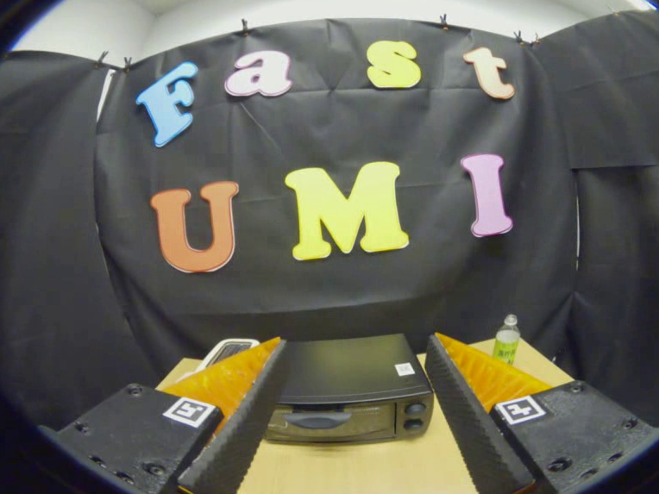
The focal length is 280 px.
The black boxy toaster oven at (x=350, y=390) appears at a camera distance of 41.4 cm.
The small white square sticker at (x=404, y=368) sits 46.0 cm from the camera.
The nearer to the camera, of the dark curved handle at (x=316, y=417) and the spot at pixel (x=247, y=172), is the dark curved handle at (x=316, y=417).
